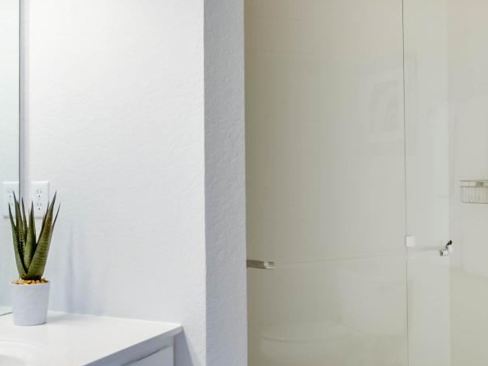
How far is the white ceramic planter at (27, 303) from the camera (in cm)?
164.4
